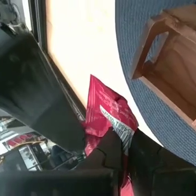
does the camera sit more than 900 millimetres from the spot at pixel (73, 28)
no
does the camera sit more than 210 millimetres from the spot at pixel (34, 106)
no
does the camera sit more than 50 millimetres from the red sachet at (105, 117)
yes
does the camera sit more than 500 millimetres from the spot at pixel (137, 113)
no
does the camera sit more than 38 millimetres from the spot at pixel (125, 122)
yes
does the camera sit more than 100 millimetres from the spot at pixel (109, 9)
yes
